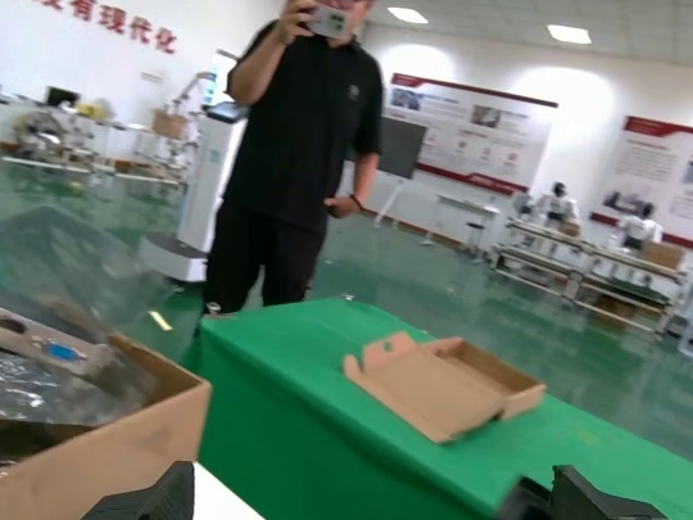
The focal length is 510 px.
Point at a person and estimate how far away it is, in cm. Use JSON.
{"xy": [295, 141], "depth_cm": 163.8}
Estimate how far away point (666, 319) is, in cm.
573.9
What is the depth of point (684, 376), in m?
4.70
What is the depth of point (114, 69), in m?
6.09
